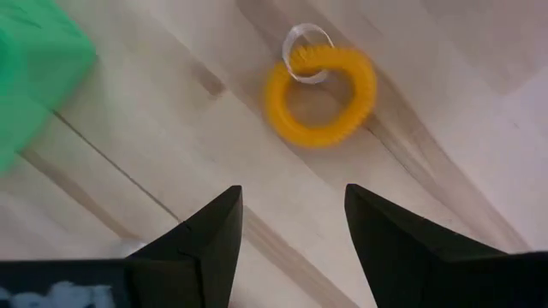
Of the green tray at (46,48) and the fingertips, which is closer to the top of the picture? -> the green tray at (46,48)
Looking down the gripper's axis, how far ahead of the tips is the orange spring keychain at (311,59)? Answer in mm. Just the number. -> 37
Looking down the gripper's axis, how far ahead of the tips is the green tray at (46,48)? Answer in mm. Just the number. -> 16
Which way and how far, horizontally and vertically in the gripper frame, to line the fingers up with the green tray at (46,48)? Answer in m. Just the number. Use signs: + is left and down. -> [0.097, -0.056]
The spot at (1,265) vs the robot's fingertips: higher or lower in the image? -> lower
